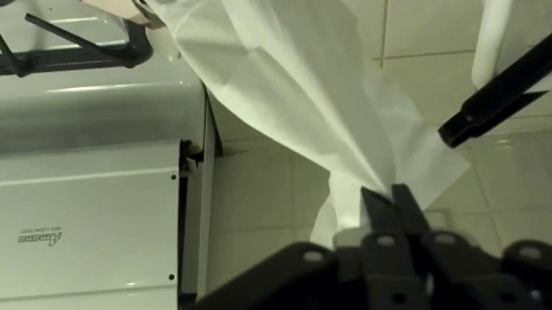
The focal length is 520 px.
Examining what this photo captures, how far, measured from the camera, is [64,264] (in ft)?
1.503

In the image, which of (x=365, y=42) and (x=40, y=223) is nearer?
(x=40, y=223)

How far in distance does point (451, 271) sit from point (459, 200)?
0.513m

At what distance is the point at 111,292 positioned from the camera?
1.460 ft

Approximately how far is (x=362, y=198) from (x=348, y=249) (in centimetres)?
3.1

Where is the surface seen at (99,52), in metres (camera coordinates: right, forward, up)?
(-0.178, 0.536, 0.104)

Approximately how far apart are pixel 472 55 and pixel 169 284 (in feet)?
1.257

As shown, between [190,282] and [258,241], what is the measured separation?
13.4 centimetres

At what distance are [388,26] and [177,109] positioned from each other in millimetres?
249

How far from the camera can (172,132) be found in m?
0.599

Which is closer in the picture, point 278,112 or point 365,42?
point 278,112

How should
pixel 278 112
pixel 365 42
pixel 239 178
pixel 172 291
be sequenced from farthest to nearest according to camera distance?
pixel 239 178
pixel 365 42
pixel 172 291
pixel 278 112

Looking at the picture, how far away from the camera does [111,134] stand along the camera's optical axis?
639mm

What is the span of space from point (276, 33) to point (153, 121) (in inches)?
18.45

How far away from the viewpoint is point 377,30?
0.523 m

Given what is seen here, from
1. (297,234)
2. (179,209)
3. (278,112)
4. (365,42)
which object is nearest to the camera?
(278,112)

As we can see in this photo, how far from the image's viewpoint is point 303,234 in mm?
586

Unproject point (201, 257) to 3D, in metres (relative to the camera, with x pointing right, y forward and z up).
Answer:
(-0.071, 0.504, -0.099)

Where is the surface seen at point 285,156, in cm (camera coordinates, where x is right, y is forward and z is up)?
(1.3, 66.1, -0.1)

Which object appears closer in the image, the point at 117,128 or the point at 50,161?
the point at 50,161

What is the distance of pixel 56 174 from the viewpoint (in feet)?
1.617

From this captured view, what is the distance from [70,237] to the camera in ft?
1.535

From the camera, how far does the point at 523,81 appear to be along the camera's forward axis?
1.283 feet
